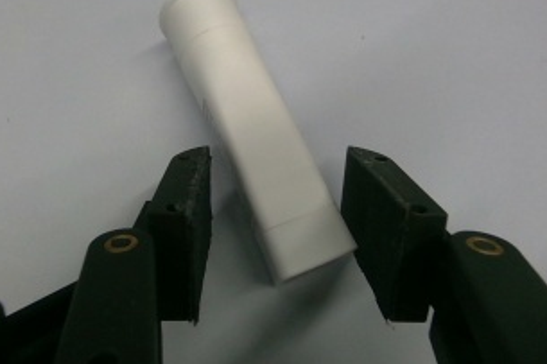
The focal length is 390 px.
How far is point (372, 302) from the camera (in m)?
0.104
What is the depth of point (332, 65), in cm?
13.8
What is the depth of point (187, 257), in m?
0.074
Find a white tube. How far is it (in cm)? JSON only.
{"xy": [303, 234], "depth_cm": 9.3}
